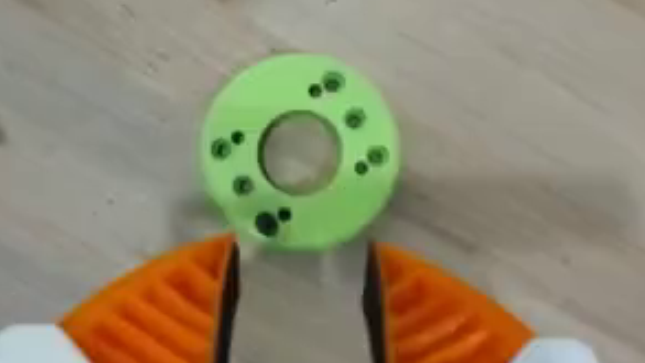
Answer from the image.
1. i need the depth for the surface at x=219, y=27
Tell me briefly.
38.2 cm from the camera.
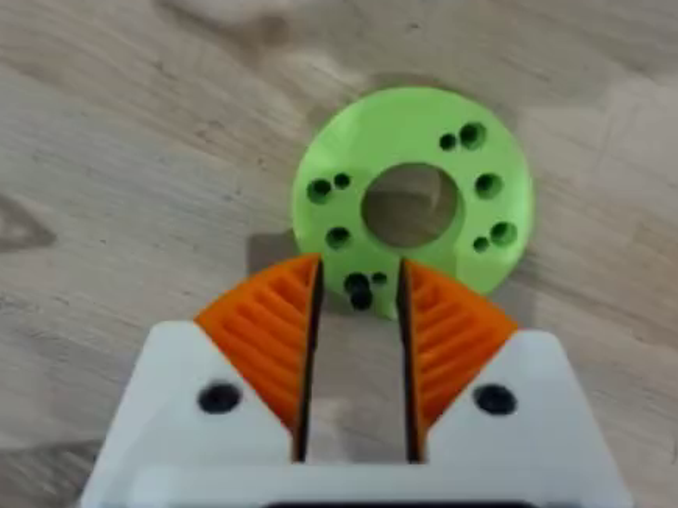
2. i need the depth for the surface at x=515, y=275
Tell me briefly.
24.5 cm from the camera.
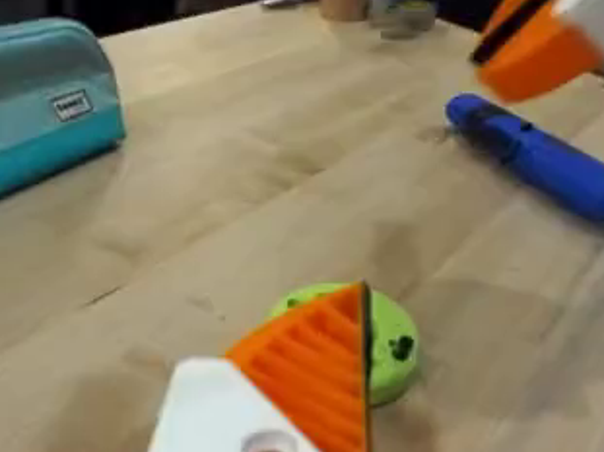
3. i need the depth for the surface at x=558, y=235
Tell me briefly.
56.7 cm from the camera.
